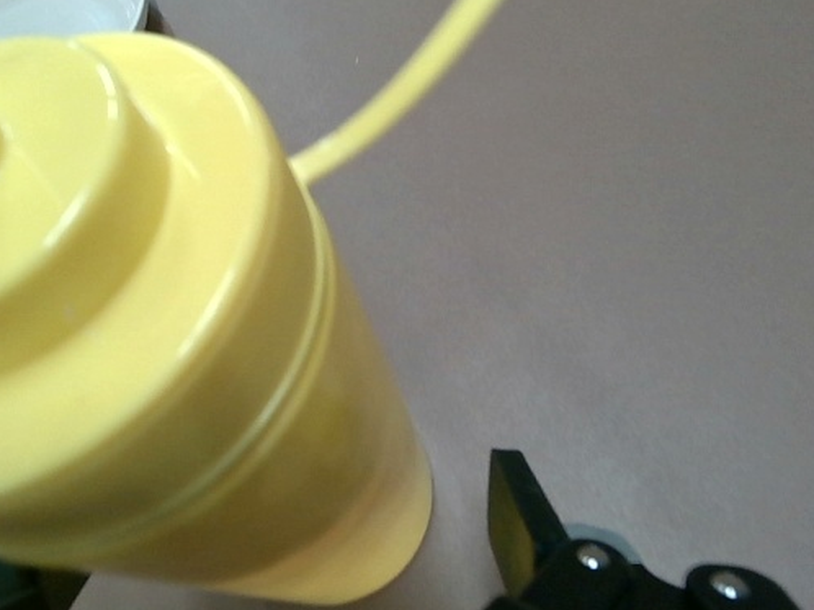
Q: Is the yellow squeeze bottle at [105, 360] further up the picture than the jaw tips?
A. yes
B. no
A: A
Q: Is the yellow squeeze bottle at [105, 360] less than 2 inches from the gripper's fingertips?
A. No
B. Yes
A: A
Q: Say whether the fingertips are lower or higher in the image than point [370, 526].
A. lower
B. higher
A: B
